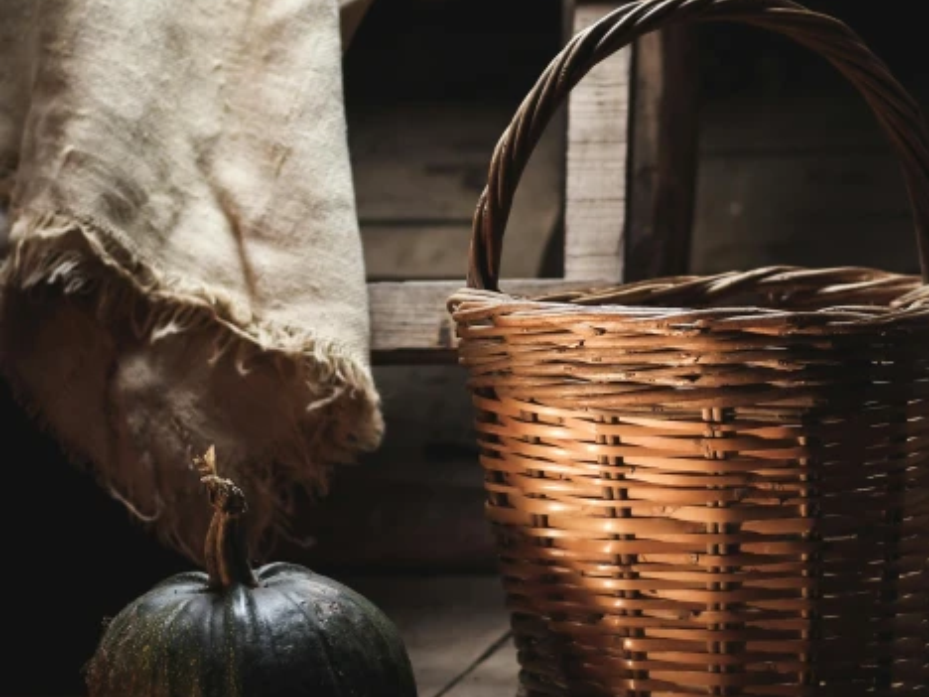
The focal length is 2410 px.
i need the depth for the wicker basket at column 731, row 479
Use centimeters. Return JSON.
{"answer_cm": 128.4}

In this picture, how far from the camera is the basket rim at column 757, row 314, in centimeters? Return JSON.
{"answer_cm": 126.3}

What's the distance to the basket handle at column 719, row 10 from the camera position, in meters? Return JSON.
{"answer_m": 1.365}

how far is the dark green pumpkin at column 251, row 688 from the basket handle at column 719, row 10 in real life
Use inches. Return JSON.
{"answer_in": 18.0}

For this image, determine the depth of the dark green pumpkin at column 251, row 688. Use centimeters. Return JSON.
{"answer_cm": 126.3}

